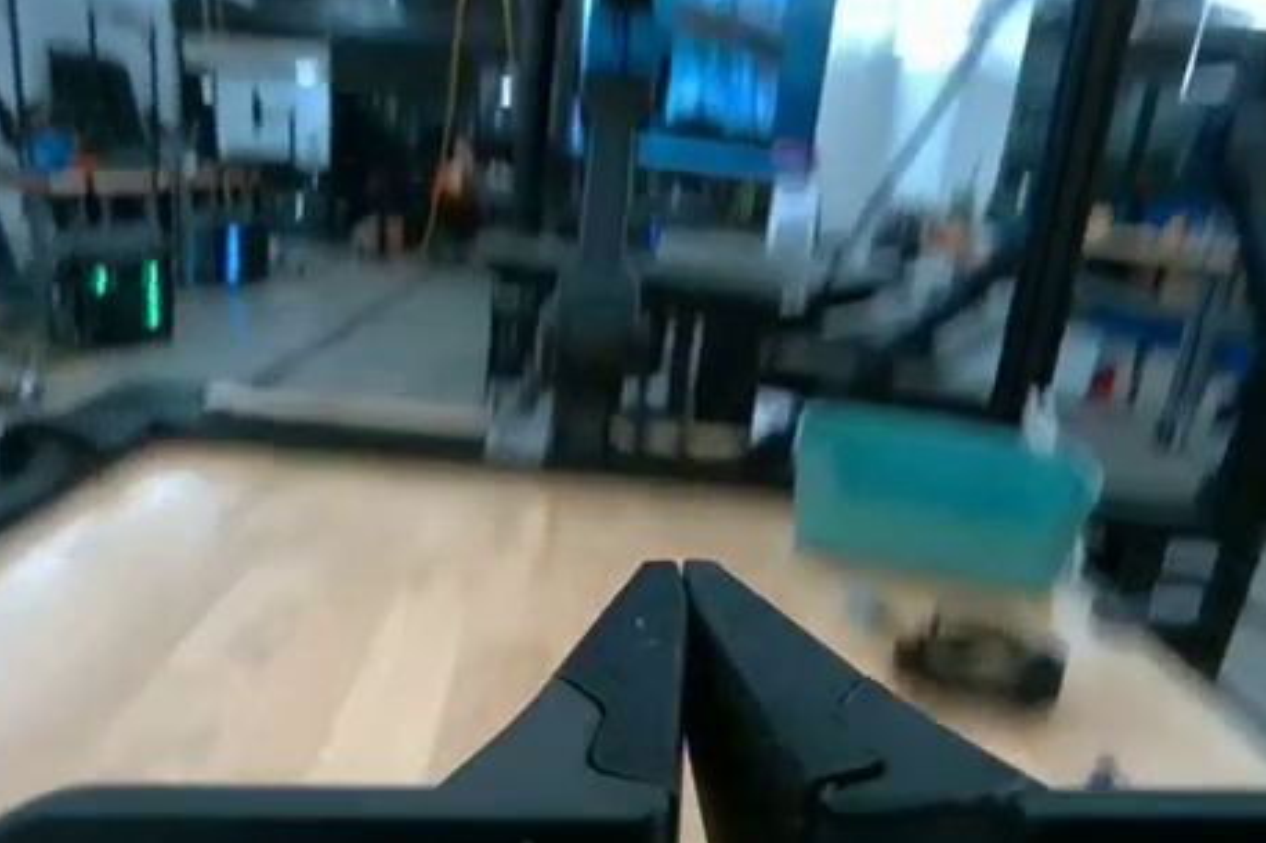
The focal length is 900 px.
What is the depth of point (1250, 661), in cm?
233.9
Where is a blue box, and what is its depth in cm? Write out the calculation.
Position in the image: (899, 518)
Opposite edges: (797, 470), (1085, 524)
Apparent span = √((1085 − 797)² + (524 − 470)²) = 293 px
Real span ≈ 18.8 cm
Distance = focal length × real span / apparent span = 900 × 18.8 / 293 = 57.7 cm
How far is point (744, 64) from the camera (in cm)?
132.3
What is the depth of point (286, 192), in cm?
562.7
